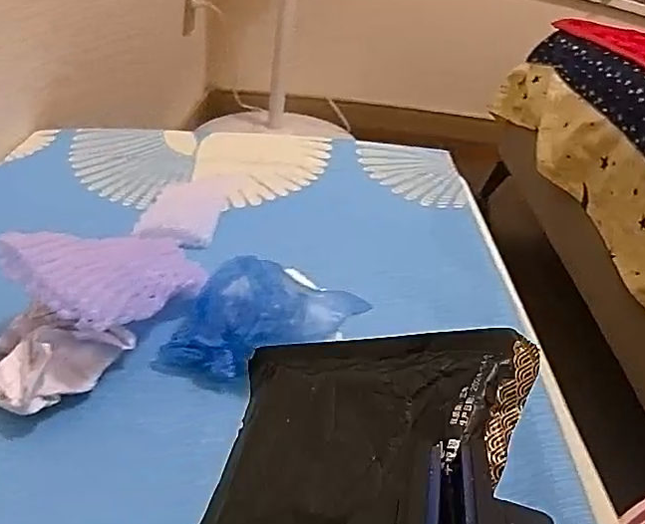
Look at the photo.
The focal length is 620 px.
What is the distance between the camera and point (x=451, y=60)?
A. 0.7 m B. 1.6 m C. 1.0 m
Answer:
B.
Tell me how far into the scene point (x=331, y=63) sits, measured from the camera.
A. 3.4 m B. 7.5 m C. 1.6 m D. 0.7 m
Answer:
C.
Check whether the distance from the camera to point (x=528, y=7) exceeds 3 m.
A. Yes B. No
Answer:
B.
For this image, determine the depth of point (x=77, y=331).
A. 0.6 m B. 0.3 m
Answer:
B.
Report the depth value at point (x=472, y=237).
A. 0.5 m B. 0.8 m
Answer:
A.
